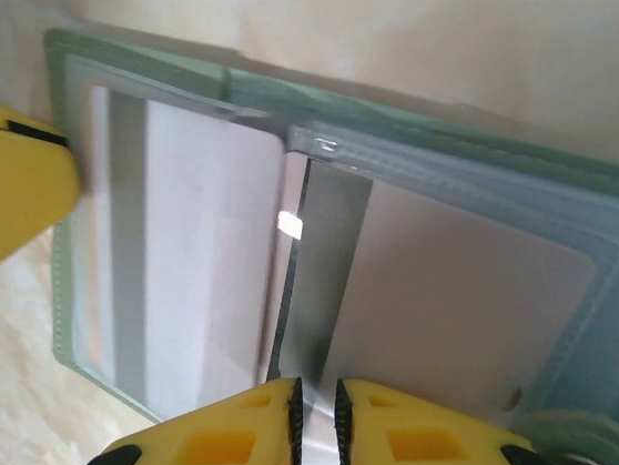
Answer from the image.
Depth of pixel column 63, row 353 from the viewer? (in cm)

I'd say 16.0 cm.

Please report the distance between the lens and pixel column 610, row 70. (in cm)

I'd say 6.3 cm.

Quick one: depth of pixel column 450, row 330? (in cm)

Its depth is about 8.5 cm.

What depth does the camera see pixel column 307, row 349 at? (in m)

The camera is 0.104 m from pixel column 307, row 349.

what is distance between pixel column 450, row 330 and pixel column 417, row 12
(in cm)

About 5.9 cm apart.

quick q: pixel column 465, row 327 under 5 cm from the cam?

Nope

